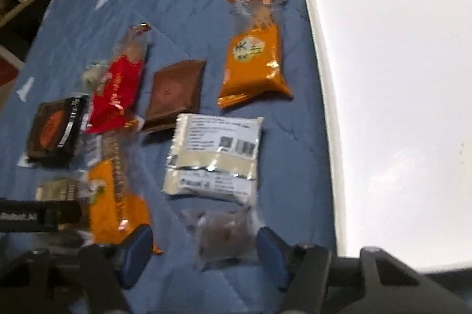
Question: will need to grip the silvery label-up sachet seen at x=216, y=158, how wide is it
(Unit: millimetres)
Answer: 70 mm

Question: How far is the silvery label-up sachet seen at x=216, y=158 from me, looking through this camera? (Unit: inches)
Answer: 8.7 in

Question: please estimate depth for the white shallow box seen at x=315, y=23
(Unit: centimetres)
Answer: 20.0 cm

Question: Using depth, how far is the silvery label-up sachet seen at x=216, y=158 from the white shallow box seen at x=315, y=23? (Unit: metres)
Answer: 0.130 m

